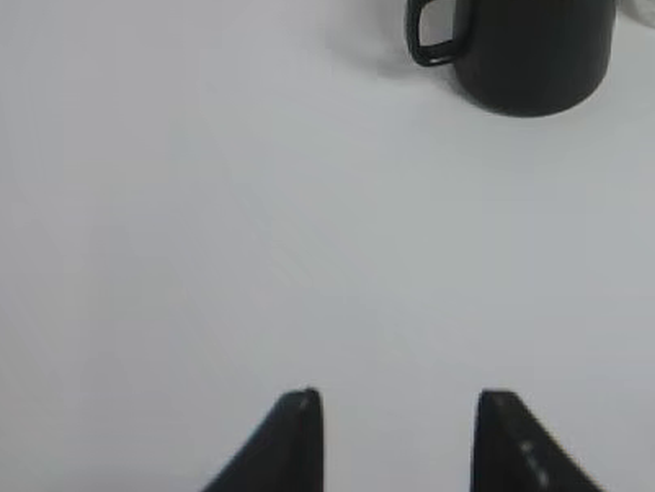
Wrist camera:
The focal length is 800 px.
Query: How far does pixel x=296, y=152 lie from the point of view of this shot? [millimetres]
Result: Estimated at 450 mm.
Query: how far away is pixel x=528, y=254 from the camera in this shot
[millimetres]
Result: That's 394 mm.
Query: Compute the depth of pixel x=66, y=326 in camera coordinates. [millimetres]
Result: I'd estimate 402 mm.
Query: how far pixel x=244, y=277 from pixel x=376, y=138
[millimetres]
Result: About 112 mm apart.
